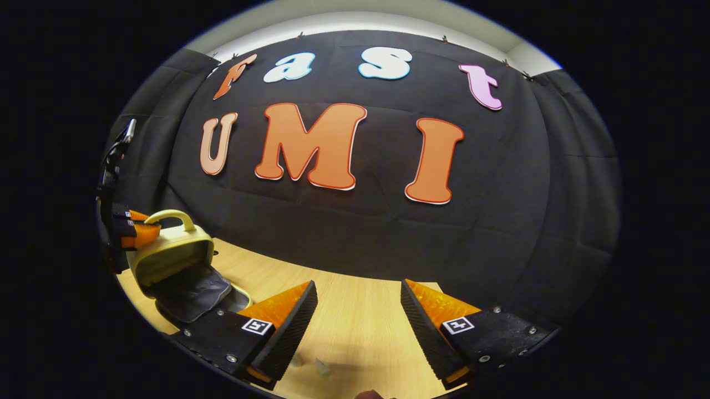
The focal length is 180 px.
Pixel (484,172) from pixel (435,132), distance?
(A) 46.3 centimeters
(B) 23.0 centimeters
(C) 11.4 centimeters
B
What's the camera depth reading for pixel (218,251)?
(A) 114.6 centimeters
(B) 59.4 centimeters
B
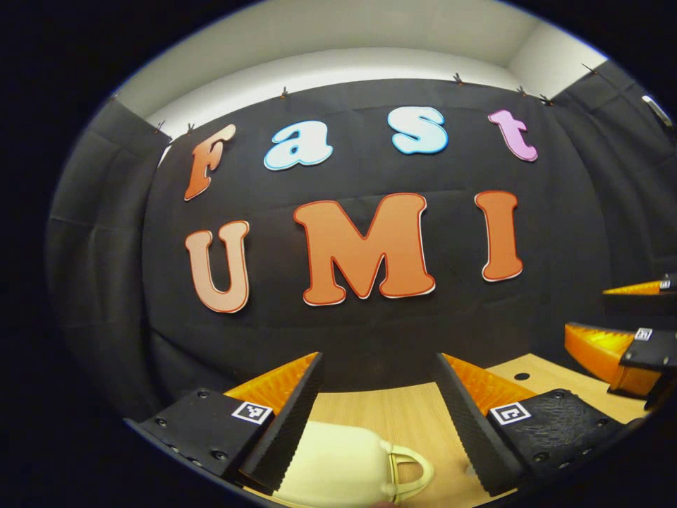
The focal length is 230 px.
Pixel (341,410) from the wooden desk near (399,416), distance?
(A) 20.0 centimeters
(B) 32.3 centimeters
A
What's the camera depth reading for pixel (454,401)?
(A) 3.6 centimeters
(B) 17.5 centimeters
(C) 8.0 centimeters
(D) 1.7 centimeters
C
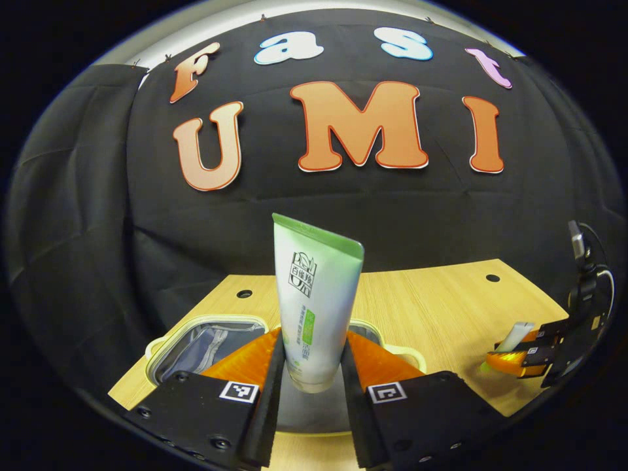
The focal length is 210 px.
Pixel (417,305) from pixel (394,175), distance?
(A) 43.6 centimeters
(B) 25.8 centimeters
A
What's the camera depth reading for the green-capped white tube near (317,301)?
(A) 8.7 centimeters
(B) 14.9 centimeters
A
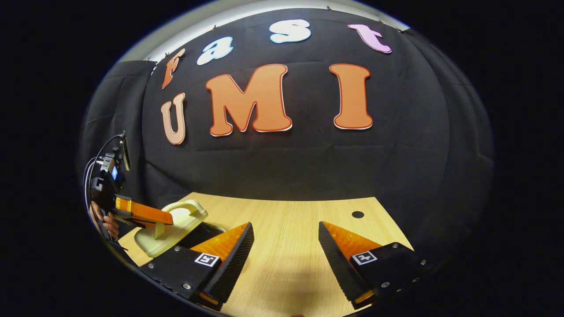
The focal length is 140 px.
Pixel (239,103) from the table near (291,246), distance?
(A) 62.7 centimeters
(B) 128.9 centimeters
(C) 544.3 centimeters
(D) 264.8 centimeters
A
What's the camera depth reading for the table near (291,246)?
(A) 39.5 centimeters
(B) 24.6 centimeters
A
